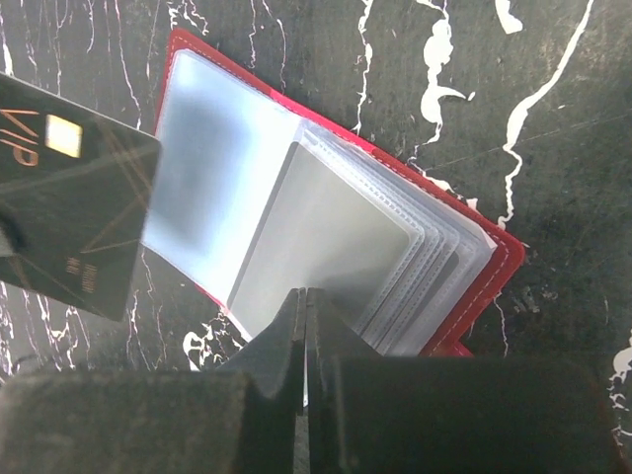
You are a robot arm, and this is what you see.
the credit card at x=57, y=188 approach-axis distance ahead of gripper (millimetres) ... 17
side shift to align with the credit card at x=57, y=188 (millimetres; count right as positive) ... -72
